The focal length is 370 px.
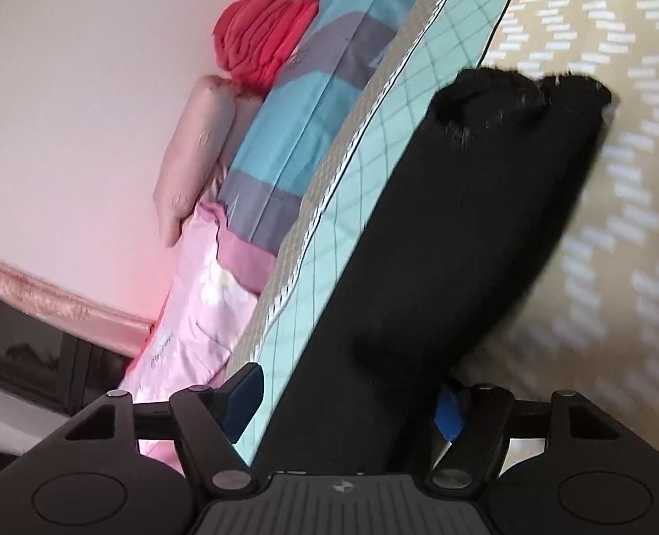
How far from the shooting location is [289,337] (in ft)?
0.902

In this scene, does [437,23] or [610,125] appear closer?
[610,125]

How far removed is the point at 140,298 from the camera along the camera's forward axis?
54.74 inches

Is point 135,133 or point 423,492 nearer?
point 423,492

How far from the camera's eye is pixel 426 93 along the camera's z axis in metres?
0.223

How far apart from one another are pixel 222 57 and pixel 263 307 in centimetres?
103.4

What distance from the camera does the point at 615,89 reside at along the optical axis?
4.22 inches

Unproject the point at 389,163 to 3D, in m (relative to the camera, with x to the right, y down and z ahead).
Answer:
(0.038, -0.067, 0.234)

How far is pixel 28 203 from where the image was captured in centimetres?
105.4

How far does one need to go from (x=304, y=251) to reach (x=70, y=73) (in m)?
1.245

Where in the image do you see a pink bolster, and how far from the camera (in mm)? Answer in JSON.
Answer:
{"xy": [193, 154], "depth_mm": 934}

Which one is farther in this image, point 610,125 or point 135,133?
point 135,133

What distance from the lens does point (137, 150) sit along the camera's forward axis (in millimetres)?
1138

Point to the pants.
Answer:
(459,235)

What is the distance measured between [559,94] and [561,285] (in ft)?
0.248

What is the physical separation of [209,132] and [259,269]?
430 mm

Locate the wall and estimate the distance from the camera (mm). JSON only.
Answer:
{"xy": [157, 37], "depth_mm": 988}

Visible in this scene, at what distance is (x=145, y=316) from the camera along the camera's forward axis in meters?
1.430

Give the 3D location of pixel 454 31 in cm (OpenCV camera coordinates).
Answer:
(8.6, -16.8, 21.7)

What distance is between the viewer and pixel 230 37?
98.5cm
